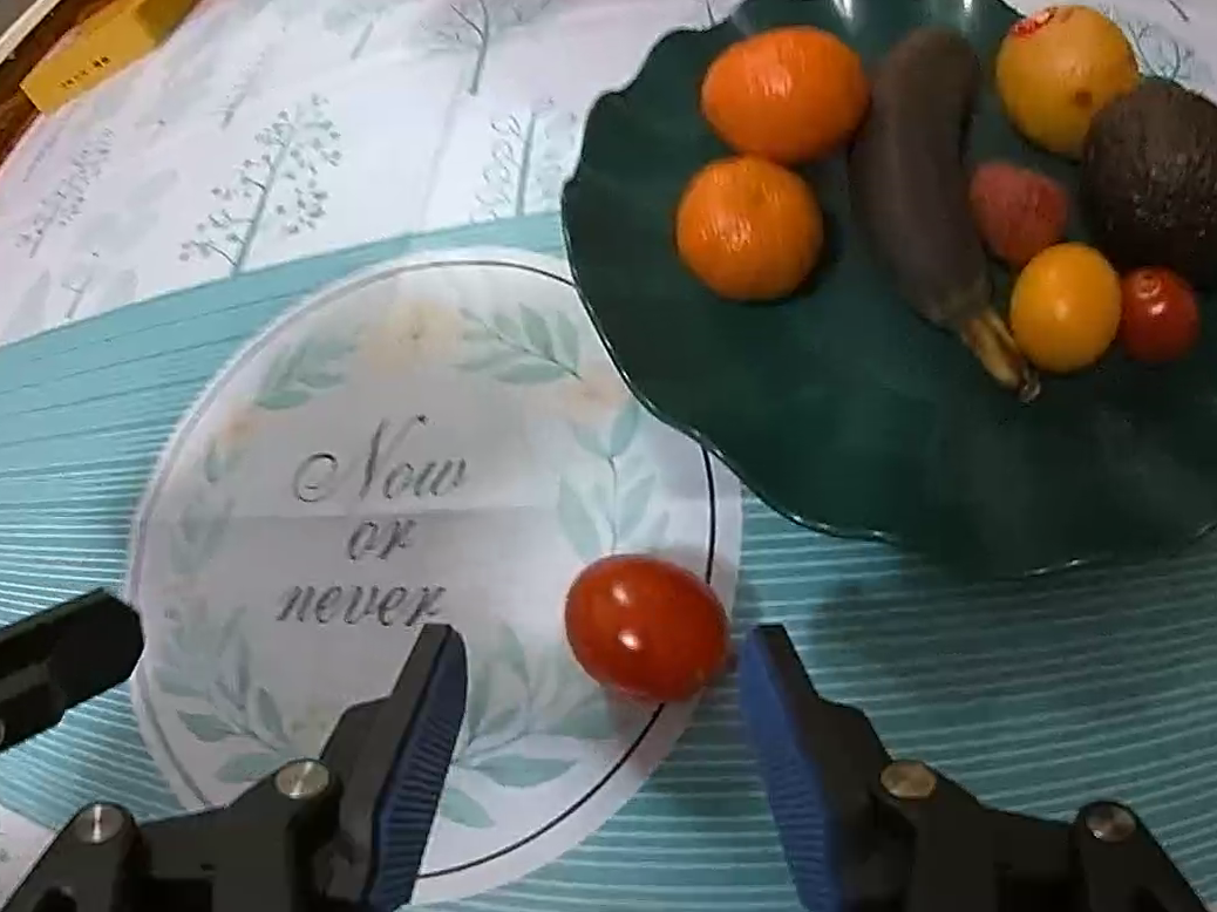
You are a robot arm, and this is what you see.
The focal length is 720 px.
Q1. would the loose cherry tomato at <646, 628> be more than 2 cm across
A1. Yes.

Q2. I'd like the distance from the camera to the green plate at <892, 458>. (in cm)
A2. Approximately 15.8 cm.

